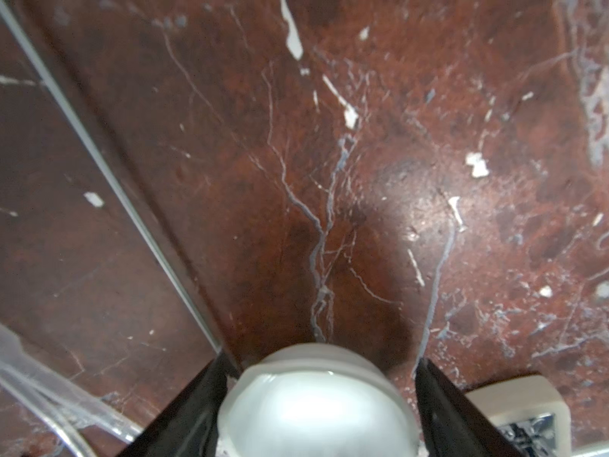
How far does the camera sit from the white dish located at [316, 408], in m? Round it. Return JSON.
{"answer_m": 0.08}

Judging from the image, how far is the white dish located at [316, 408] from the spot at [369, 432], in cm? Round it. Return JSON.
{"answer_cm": 2}

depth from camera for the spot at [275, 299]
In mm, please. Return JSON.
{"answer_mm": 94}

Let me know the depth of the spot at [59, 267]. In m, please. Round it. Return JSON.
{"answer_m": 0.09}

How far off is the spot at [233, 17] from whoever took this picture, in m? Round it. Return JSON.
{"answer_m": 0.07}

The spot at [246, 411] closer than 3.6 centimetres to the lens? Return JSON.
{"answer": false}

